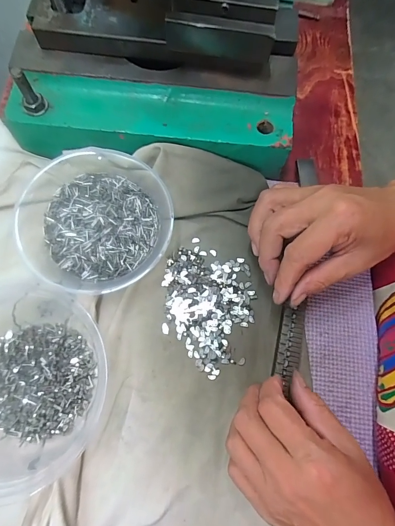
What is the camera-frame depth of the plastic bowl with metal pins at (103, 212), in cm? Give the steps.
Edges: (14, 221), (174, 221)
Actual size across the view ≈ 14.0 cm
Apparent size = 174 - 14 = 160 px
Focal length ≈ 310 px
Depth = focal length × actual size / apparent size = 310 × 14.0 / 160 = 27.1 cm
